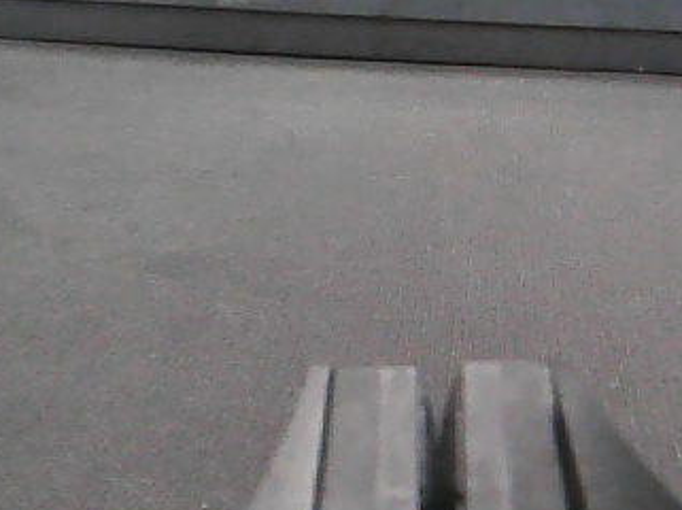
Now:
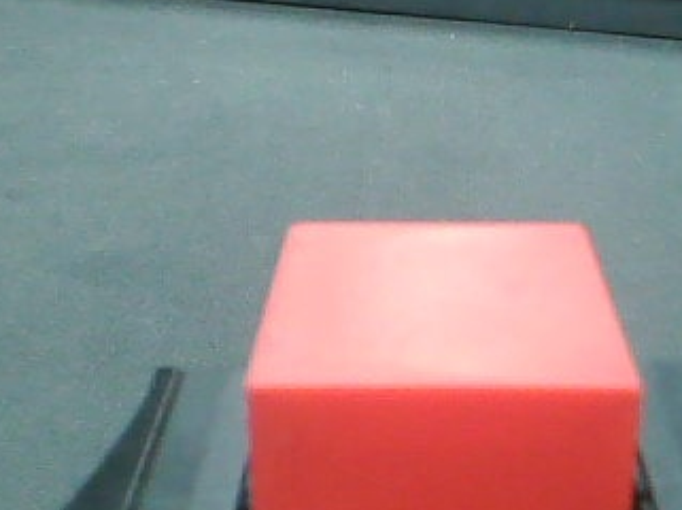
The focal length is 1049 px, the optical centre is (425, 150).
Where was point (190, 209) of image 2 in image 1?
[264, 217]
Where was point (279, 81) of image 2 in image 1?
[350, 118]
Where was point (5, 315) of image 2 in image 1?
[81, 302]
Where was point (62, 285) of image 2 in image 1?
[138, 278]
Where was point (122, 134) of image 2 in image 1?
[197, 160]
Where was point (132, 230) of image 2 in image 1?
[207, 234]
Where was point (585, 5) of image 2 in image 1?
[654, 47]
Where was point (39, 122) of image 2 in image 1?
[116, 151]
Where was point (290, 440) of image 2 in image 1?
moved
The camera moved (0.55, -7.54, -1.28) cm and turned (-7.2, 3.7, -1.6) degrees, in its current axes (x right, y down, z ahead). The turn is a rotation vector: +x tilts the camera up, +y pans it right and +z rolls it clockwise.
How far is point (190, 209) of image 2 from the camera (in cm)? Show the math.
In image 1: (264, 217)
Lens distortion: small
With the camera's turn undone = (264, 217) rotated by (7.2, -3.7, 1.6) degrees = (194, 79)
Disparity in y = 79 − 209 = -130 px
Pixels from centre = 79 − 150 = -71 px
Depth = (focal length × move down − pixels from centre × move ahead) ÷ disparity = (1049 × (-7.54) − (-71) × (-1.28)) ÷ (-130) = (-7909.46 − 90.88) ÷ (-130) = -8000.34 ÷ (-130) = 61.5 cm
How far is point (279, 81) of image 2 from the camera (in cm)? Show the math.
In image 1: (350, 118)
Lens distortion: small
With the camera's turn undone = (350, 118) rotated by (7.2, -3.7, 1.6) degrees = (283, -19)
Disparity in y = -19 − 81 = -100 px
Pixels from centre = -19 − 150 = -169 px
Depth = (focal length × move down − pixels from centre × move ahead) ÷ disparity = (1049 × (-7.54) − (-169) × (-1.28)) ÷ (-100) = (-7909.46 − 216.32) ÷ (-100) = -8125.78 ÷ (-100) = 81.3 cm
